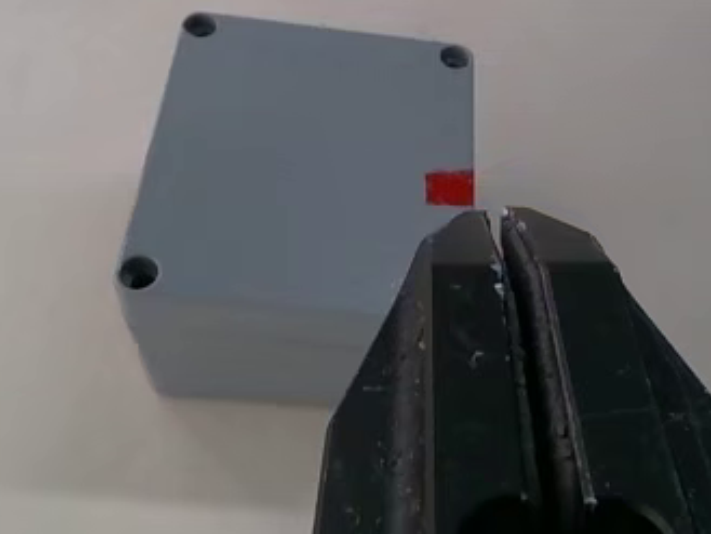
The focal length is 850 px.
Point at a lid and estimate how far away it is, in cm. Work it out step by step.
Position in the image: (316, 139)
Endpoints: (150, 155), (472, 193)
Size in the image = √((472 - 150)² + (193 - 155)²) = 324 px
Physical size ≈ 6.8 cm
Distance from the camera = focal length · physical size / size in the image = 850 · 6.8 / 324 = 17.8 cm
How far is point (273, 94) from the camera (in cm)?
19.0
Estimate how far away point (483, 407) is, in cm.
6.3
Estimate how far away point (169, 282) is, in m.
0.162
